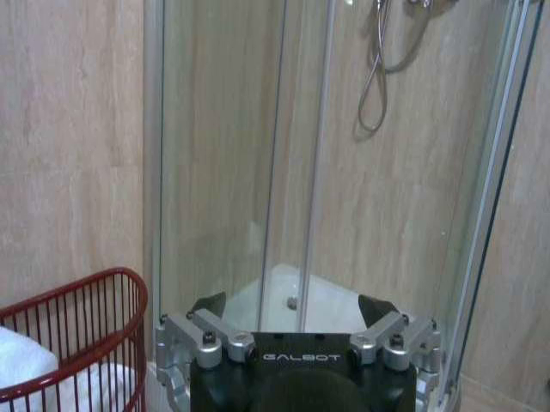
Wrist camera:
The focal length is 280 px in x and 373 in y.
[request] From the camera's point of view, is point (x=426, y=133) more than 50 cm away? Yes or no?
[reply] Yes
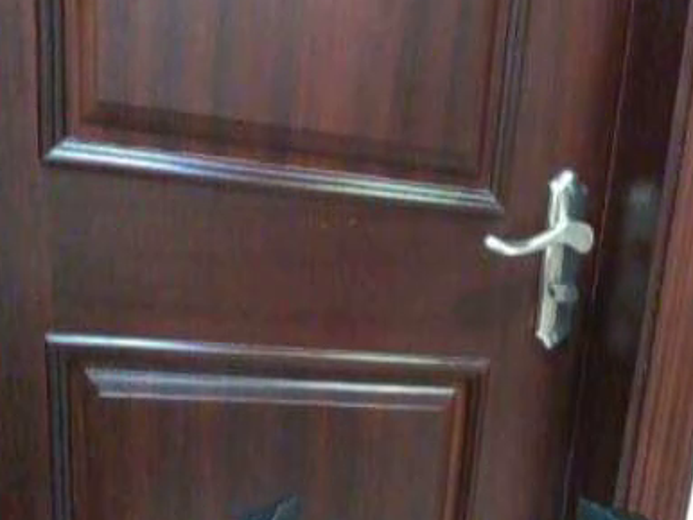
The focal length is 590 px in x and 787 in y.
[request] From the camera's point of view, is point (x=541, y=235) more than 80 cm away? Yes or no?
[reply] No
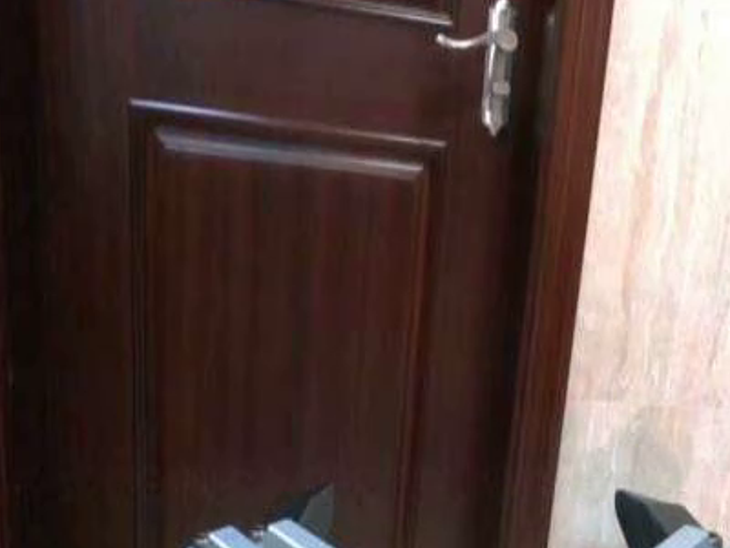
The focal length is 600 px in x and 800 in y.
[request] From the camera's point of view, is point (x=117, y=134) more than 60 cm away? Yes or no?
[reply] Yes
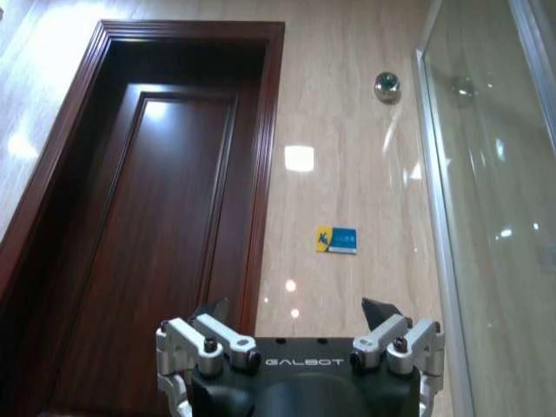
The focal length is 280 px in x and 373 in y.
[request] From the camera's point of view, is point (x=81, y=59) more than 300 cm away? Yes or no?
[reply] No
